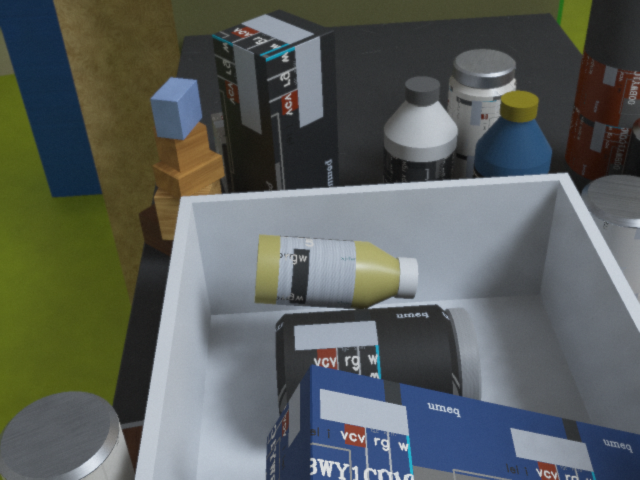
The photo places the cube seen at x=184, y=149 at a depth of 65.4cm.
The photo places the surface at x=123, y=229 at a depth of 164.7cm.
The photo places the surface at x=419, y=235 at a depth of 62.8cm.
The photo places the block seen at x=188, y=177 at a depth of 66.4cm.
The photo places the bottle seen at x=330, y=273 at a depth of 54.3cm.
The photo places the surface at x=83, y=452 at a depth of 41.5cm.
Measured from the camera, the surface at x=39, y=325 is 194.3cm away.
